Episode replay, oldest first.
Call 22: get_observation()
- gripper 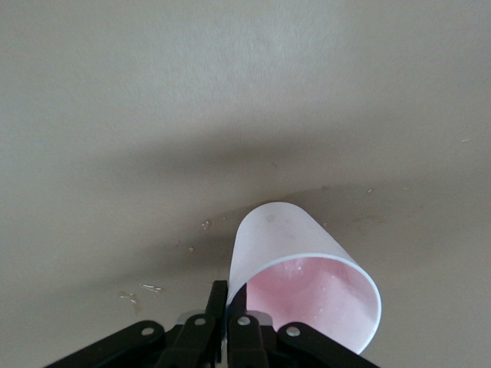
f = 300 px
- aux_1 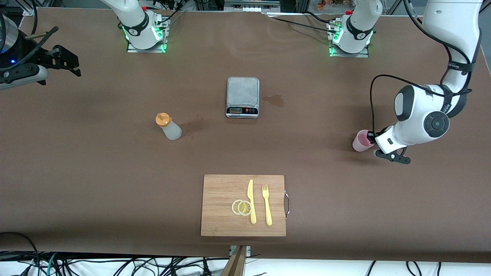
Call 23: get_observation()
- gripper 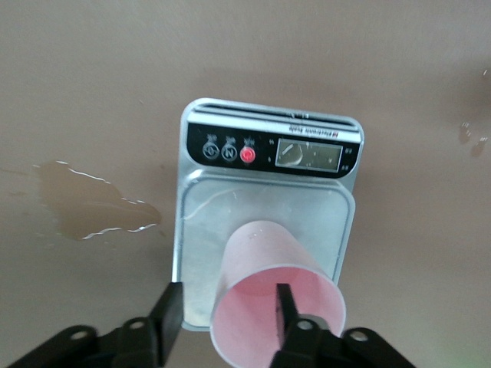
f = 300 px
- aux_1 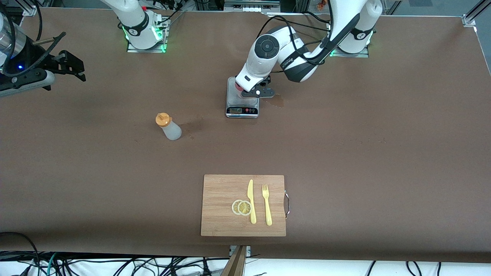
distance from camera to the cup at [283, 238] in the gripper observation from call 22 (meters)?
approximately 0.152 m
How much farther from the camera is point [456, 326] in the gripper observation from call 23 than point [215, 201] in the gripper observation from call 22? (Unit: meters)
0.133 m
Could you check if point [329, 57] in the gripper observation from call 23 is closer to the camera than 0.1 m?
no
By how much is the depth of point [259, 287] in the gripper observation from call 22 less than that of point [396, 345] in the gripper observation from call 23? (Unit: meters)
0.136 m
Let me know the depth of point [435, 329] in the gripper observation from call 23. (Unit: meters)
approximately 0.351 m
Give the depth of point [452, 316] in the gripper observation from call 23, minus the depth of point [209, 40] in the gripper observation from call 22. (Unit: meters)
0.157 m
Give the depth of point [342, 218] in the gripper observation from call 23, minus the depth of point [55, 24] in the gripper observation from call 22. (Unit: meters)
0.068 m
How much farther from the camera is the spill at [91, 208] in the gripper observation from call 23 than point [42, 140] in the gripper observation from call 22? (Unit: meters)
0.057 m
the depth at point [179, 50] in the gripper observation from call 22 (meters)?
approximately 0.191 m
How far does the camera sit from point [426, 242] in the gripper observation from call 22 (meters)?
approximately 0.237 m
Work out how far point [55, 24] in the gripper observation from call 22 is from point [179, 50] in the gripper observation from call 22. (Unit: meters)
approximately 0.078 m
